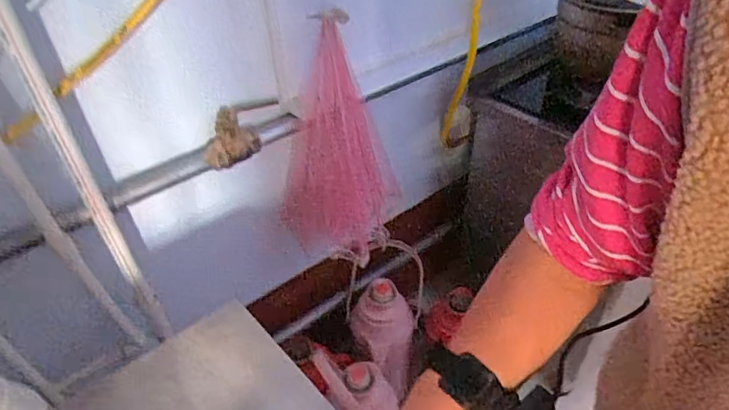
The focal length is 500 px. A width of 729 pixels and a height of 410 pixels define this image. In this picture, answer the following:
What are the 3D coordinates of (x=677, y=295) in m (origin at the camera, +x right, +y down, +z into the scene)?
(0.162, 0.047, 0.259)

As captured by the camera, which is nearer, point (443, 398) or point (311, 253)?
point (443, 398)

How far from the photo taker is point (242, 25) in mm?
980

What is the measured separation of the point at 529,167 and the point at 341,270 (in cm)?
53.0

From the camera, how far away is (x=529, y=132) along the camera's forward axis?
1.122m

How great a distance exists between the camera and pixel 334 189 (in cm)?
111.7

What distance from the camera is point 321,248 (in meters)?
1.190

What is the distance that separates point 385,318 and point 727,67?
105.7 cm

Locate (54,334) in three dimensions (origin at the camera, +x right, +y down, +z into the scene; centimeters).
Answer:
(-48.6, 20.3, 78.5)

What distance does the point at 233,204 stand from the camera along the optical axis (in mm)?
992

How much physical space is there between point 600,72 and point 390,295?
66.8cm

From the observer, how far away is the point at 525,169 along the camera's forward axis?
1.236 metres

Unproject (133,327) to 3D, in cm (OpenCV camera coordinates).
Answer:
(-38.8, 20.6, 84.1)

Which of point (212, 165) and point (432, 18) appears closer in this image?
point (212, 165)

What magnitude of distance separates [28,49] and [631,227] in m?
0.657

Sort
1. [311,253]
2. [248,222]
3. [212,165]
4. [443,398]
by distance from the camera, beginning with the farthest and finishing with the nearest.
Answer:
[311,253], [248,222], [212,165], [443,398]

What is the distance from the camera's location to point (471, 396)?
14.83 inches

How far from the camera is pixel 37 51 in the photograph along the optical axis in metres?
0.608

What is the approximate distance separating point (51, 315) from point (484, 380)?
700mm

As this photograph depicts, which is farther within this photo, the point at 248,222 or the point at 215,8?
the point at 248,222

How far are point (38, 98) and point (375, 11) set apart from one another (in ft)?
2.185

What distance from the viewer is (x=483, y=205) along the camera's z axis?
133.2 centimetres

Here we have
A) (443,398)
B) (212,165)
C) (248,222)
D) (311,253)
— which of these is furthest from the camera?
(311,253)
